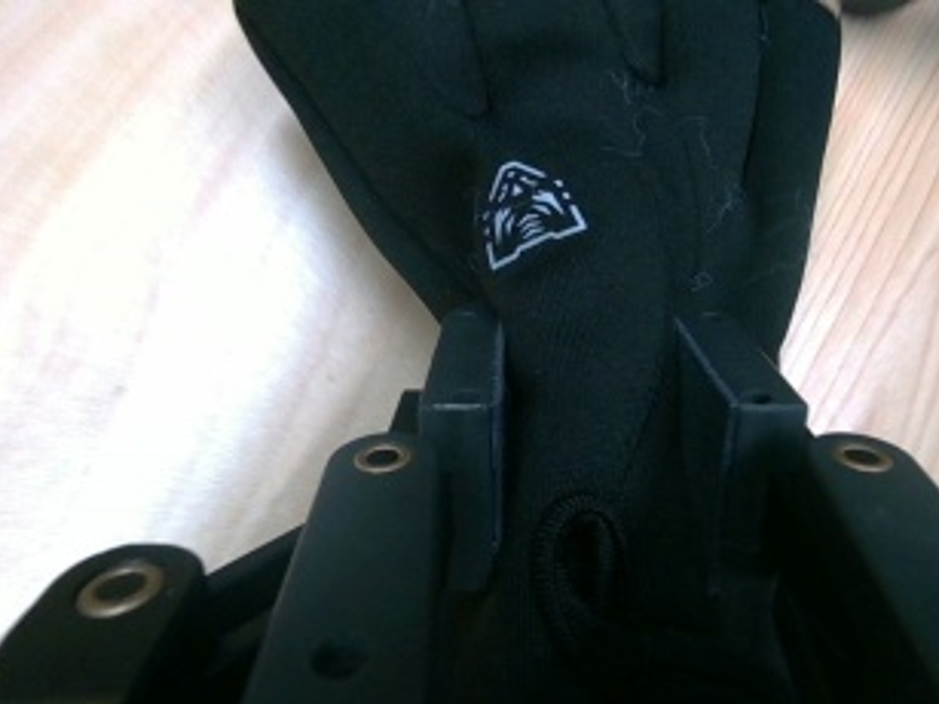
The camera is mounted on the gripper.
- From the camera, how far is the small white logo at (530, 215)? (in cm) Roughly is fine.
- Its depth is about 10 centimetres.
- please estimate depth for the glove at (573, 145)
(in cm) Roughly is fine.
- Depth: 11 centimetres.
